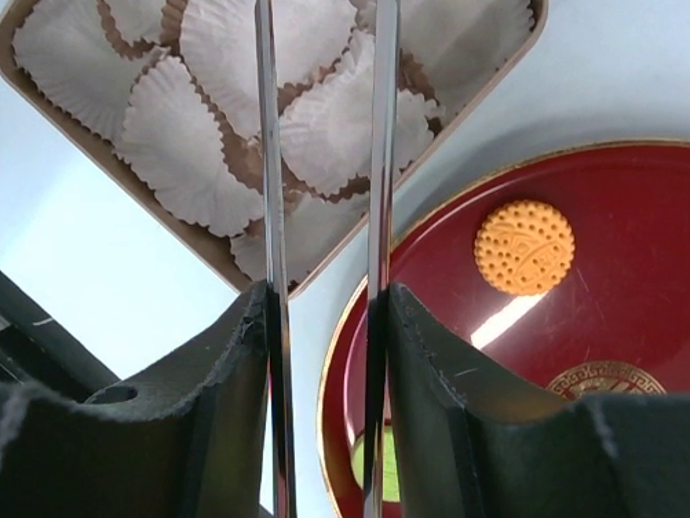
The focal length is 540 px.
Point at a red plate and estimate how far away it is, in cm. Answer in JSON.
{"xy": [656, 310], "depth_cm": 27.0}
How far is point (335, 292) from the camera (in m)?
0.30
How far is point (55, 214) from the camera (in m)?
0.32
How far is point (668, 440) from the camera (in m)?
0.03
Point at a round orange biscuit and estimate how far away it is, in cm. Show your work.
Location: (525, 245)
Opposite edges: (474, 247), (573, 247)
Size in the image = 573 − 474 = 99 px
True size ≈ 4.7 cm
Distance from the camera = focal length × true size / size in the image = 540 × 4.7 / 99 = 25.6 cm
